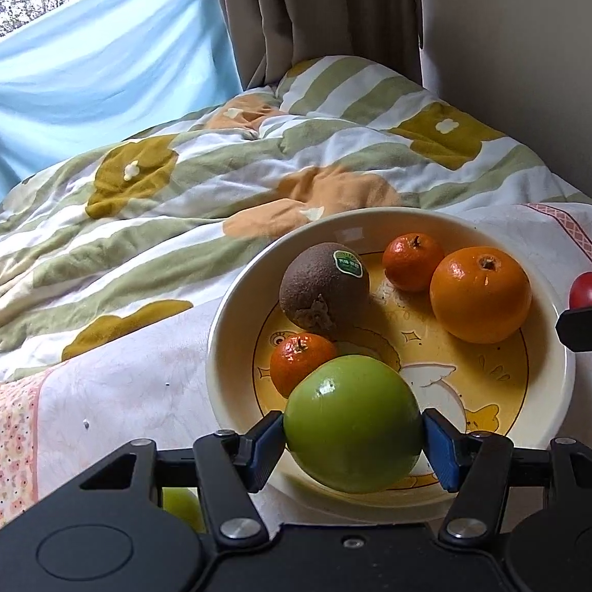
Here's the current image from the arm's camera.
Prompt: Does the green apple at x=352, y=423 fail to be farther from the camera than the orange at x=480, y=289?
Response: Yes.

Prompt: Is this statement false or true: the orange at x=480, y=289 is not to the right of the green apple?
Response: False.

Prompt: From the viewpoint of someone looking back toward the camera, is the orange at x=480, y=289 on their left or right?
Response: Left.

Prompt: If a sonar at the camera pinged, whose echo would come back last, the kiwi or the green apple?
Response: The kiwi.

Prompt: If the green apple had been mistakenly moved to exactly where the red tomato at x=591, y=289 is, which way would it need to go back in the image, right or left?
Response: Left.

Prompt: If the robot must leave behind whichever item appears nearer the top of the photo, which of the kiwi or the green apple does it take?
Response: The green apple.

